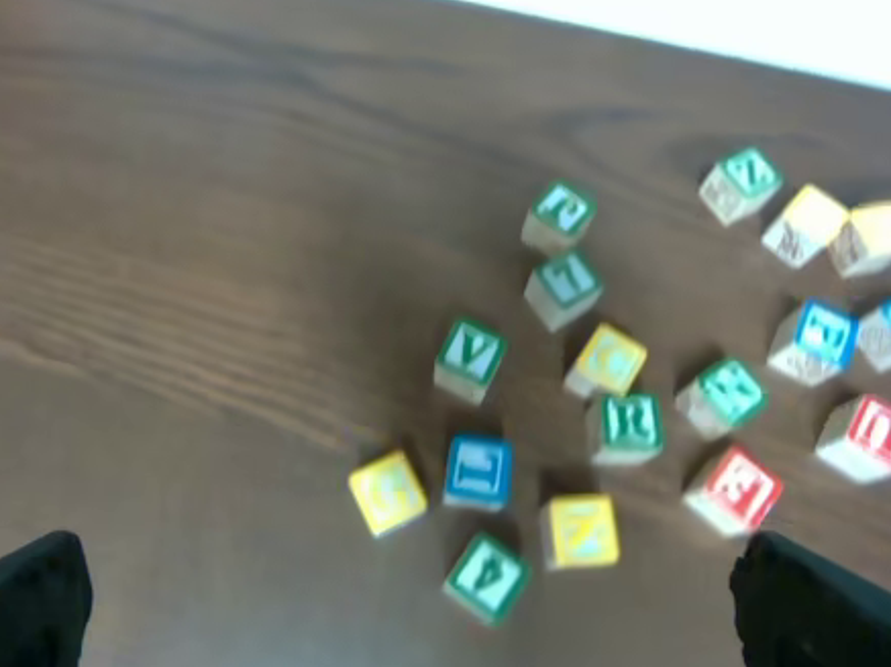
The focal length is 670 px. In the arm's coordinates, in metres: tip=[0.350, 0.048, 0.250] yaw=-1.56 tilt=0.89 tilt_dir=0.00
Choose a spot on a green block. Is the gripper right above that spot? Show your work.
Green block: at (735, 394)
Going straight down, the gripper lands at: (390, 620)
Offset right in the picture ≈ 0.179 m
Offset up in the picture ≈ 0.110 m
Picture right, in the arm's axes = (cos(yaw), sin(yaw)) = (cos(-1.56), sin(-1.56)) = (0.011, -1.000)
Picture up, in the arm's axes = (-sin(yaw), cos(yaw)) = (1.000, 0.011)
Move = offset right · picture right + offset up · picture up = 0.179 · (0.011, -1.000) + 0.110 · (1.000, 0.011) = (0.112, -0.178) m
Goal = tip + move = (0.350, 0.048) + (0.112, -0.178) = (0.462, -0.130) m
Length of the move = √(0.112² + (-0.178)²) = 0.210 m
Lined up (within 0.02 m)? 0.210 ≥ 0.02, so no
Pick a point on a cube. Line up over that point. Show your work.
Cube: at (871, 431)
Going straight down, the gripper lands at: (390, 620)
Offset right in the picture ≈ 0.248 m
Offset up in the picture ≈ 0.091 m
Picture right, in the arm's axes = (cos(yaw), sin(yaw)) = (cos(-1.56), sin(-1.56)) = (0.011, -1.000)
Picture up, in the arm's axes = (-sin(yaw), cos(yaw)) = (1.000, 0.011)
Move = offset right · picture right + offset up · picture up = 0.248 · (0.011, -1.000) + 0.091 · (1.000, 0.011) = (0.094, -0.247) m
Goal = tip + move = (0.350, 0.048) + (0.094, -0.247) = (0.444, -0.199) m
Length of the move = √(0.094² + (-0.247)²) = 0.264 m
Lined up already (within 0.02 m)? 0.264 ≥ 0.02, so no
